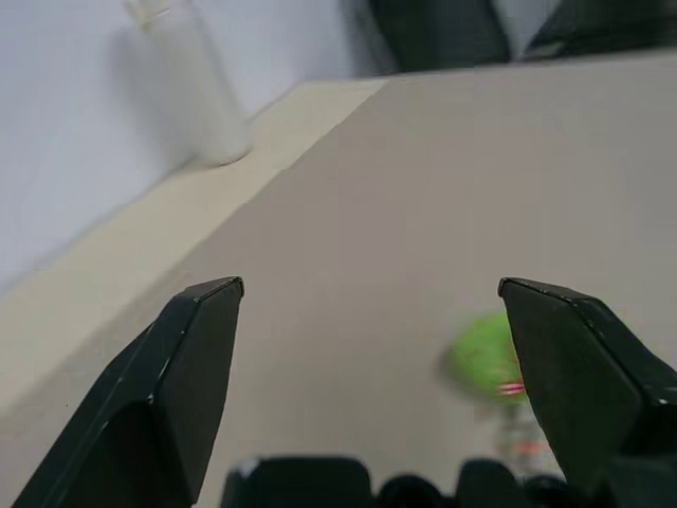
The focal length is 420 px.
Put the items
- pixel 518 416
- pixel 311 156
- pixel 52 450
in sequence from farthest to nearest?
pixel 311 156 > pixel 518 416 > pixel 52 450

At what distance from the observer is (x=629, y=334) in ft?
0.223

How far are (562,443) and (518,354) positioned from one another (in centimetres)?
2.2

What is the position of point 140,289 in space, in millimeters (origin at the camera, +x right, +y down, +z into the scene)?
(-192, 32, 403)

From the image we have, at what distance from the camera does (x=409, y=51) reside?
2.802 ft

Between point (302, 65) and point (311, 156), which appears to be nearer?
point (311, 156)

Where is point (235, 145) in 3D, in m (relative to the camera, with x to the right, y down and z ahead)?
(-0.138, -0.149, 0.560)

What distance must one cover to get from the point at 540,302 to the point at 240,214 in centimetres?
40.2

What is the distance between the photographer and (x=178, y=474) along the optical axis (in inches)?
2.54

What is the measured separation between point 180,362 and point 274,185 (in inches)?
16.93

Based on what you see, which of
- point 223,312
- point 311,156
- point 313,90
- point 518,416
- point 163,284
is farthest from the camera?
point 313,90

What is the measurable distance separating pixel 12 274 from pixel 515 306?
0.583 m

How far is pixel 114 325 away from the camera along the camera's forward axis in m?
0.370

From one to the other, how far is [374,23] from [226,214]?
59.7 centimetres

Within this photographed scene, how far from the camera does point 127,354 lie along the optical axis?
0.065 metres

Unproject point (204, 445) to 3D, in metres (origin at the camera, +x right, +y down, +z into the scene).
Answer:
(-0.024, 0.033, 0.073)

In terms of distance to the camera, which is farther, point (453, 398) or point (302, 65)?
point (302, 65)

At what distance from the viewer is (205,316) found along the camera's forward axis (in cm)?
7.7

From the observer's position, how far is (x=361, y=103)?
612 millimetres

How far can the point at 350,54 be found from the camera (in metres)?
0.841

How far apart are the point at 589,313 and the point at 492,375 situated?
147mm

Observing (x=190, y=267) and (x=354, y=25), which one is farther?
(x=354, y=25)

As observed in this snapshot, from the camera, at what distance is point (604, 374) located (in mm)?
65
